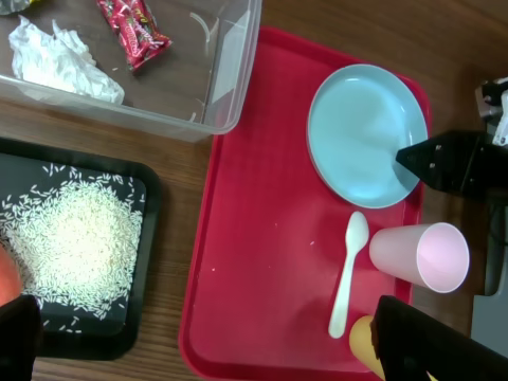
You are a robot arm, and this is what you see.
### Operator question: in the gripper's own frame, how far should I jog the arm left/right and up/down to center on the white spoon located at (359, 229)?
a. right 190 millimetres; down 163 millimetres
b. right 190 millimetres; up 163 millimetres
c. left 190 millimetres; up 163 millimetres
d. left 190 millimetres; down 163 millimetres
a

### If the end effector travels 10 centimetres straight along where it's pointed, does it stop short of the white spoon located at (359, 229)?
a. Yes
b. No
a

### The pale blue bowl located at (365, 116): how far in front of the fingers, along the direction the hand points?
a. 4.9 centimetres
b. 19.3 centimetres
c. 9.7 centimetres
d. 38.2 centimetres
d

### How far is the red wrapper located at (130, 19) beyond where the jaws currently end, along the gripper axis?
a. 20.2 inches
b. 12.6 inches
b

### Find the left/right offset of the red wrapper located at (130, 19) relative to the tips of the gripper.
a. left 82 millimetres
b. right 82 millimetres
a

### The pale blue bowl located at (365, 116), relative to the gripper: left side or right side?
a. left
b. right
b

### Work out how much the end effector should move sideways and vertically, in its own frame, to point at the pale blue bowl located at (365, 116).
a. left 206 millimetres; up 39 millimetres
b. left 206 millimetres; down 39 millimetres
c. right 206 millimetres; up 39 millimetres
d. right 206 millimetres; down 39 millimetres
d

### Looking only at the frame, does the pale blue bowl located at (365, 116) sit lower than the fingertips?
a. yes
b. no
b

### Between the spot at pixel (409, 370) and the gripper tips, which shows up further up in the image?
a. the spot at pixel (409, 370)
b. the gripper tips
b

